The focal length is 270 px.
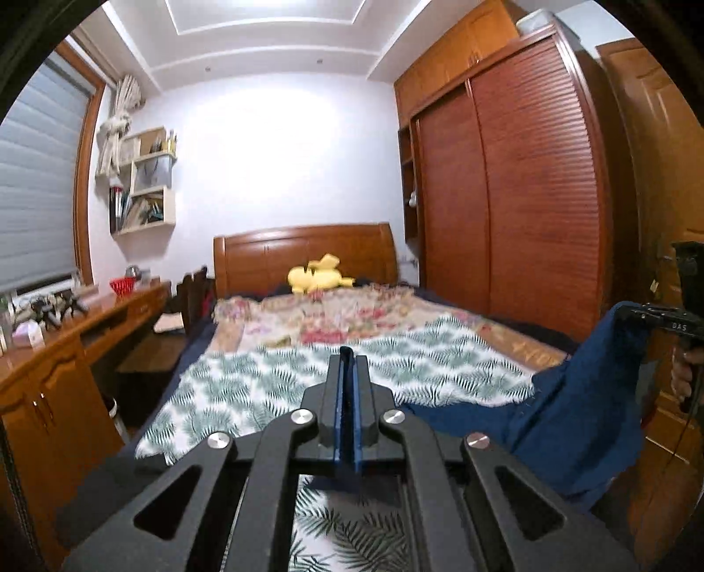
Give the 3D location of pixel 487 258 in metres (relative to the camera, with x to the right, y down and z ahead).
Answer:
(0.739, -0.182, 1.316)

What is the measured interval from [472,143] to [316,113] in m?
1.410

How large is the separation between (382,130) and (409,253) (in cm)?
118.3

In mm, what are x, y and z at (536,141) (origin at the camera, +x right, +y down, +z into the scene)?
(807, -656, 826)

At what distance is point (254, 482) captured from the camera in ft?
0.166

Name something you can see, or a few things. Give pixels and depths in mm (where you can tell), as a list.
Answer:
- floral quilt (335,317): 1572 mm
- yellow plush toy (319,275): 1934 mm
- wooden desk (66,348)
- large dark blue garment (581,418)
- leaf-print sheet (264,383): 811 mm
- tall wooden wardrobe (528,198): 962 mm

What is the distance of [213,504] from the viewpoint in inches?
1.71

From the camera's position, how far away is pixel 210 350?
1.110m

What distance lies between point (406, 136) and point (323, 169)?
0.809 meters

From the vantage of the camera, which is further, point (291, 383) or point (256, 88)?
point (256, 88)

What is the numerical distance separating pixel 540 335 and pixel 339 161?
1963 millimetres

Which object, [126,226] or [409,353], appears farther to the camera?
[126,226]

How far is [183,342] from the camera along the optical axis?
1319mm

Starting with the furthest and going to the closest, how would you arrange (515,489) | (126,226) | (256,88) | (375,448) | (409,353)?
(256,88), (126,226), (409,353), (375,448), (515,489)

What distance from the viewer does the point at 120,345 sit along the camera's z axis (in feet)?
3.578

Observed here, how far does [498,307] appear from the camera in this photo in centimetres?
126.3

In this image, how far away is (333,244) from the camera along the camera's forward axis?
212.0 cm

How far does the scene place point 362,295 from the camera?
1826mm
